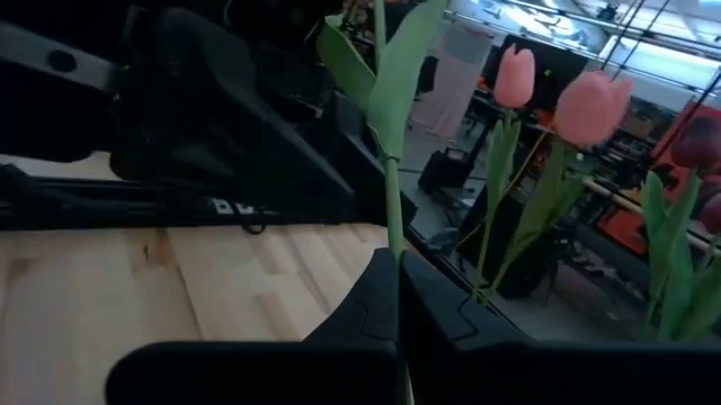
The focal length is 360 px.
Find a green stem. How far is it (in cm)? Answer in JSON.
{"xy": [391, 189], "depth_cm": 12.4}
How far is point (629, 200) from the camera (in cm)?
220.7
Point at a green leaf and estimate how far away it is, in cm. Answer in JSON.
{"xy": [403, 52], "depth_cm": 14.6}
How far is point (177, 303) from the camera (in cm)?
35.2
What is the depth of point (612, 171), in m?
2.566
